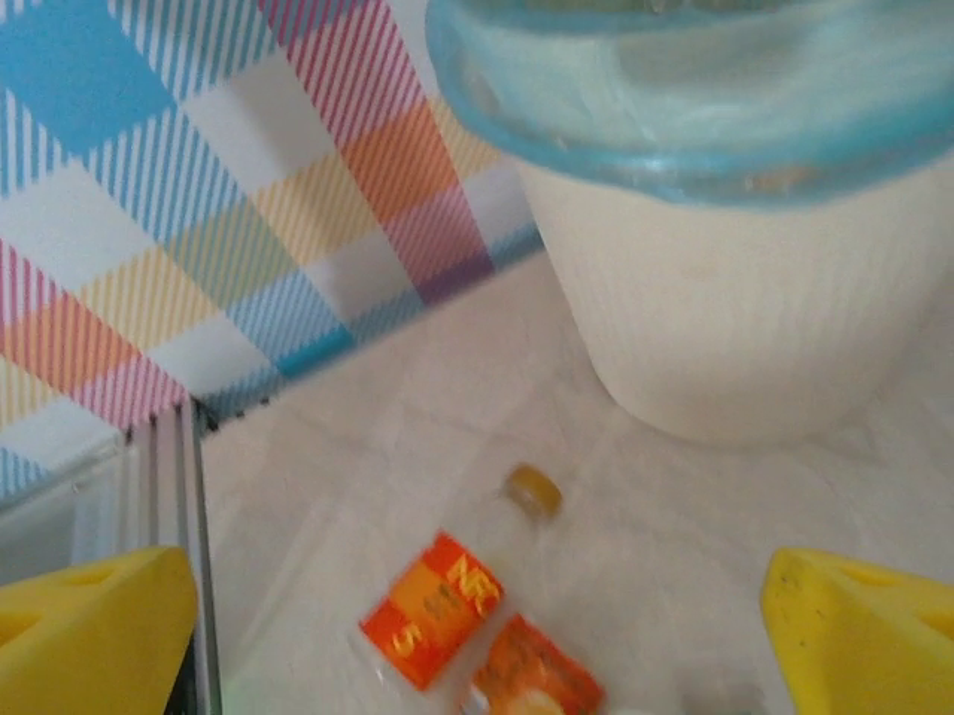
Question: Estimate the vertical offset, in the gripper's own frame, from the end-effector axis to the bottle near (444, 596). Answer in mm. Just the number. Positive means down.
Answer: 203

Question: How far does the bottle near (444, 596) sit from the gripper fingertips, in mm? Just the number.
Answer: 271

